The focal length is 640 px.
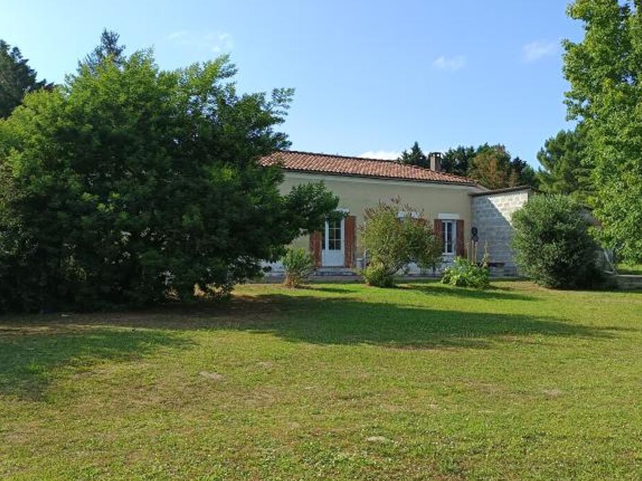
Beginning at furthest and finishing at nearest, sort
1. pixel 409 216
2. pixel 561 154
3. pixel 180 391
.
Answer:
1. pixel 561 154
2. pixel 409 216
3. pixel 180 391

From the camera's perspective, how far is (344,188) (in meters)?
24.6

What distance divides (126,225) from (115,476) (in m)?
8.63

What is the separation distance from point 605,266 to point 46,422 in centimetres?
2040

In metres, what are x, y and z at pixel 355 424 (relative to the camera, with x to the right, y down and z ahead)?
(0.27, 1.45, 5.04)

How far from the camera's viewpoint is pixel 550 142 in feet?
176

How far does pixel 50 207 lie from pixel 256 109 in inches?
179

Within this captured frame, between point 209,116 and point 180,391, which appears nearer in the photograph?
point 180,391

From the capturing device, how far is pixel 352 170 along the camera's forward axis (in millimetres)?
25626

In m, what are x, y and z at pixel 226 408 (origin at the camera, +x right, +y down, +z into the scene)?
(-0.81, 1.46, 5.57)

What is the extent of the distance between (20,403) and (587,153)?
1548 cm

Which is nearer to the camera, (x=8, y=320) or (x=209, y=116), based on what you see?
(x=8, y=320)

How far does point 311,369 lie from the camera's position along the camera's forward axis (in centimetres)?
724

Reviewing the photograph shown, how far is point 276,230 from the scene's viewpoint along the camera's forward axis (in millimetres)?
12919

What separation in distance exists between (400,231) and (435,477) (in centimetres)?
1512

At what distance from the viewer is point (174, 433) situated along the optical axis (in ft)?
15.9

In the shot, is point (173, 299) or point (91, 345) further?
point (173, 299)

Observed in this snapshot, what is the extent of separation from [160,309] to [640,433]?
1055cm

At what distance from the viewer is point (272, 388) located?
6.33 m

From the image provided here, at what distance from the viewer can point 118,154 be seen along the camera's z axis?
12.8 metres

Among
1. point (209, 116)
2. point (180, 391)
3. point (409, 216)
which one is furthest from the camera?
point (409, 216)

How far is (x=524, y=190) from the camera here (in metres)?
25.1

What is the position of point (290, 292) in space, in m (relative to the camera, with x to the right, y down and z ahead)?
(-0.82, 1.40, 17.38)
